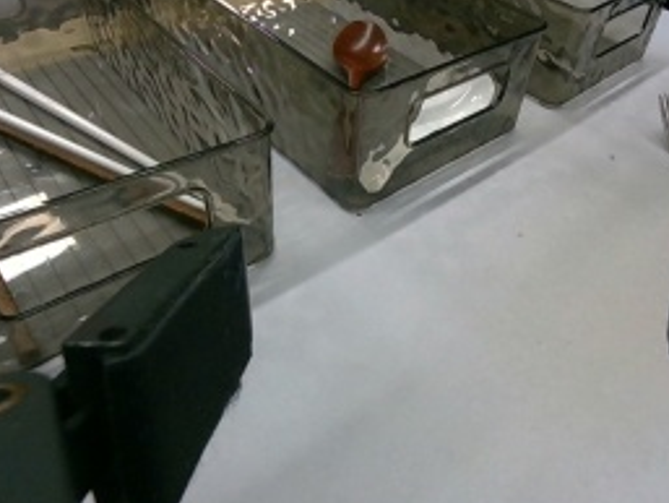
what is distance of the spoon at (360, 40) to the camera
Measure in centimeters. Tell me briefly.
From the viewpoint of this photo, the spoon at (360, 40) is 40.3cm away.
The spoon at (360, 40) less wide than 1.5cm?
No
